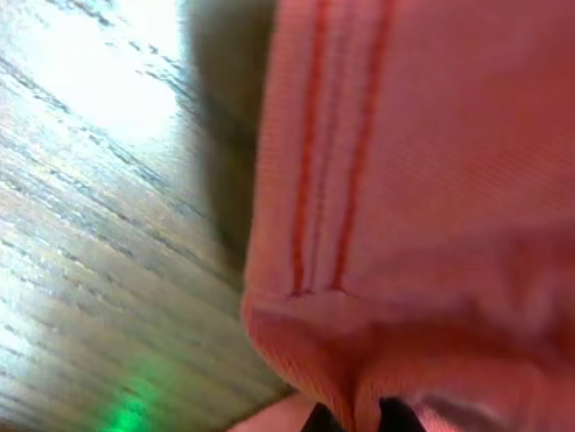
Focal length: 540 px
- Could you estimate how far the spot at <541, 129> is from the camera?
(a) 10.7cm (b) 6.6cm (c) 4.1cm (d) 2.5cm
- b
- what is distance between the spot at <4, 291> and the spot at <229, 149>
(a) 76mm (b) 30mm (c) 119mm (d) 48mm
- d
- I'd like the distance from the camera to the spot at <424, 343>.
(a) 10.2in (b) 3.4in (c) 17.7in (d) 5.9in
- b
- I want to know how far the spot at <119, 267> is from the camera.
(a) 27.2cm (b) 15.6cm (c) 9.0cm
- c
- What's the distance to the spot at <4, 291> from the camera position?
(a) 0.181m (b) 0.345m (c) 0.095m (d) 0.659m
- c
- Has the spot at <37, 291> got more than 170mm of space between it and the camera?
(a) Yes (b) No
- b
